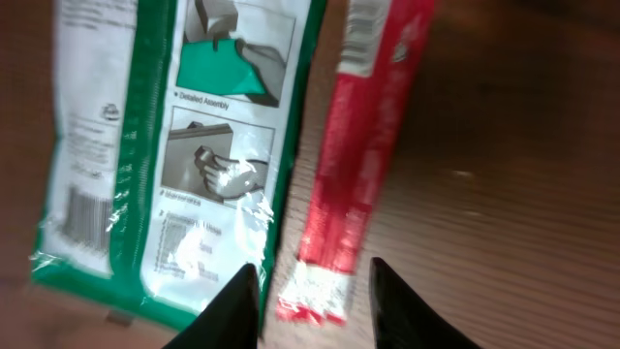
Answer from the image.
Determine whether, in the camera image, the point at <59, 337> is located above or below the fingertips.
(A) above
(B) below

(B)

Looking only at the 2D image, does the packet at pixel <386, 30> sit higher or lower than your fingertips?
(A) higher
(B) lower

(A)

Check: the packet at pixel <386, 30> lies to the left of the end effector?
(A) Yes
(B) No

(B)

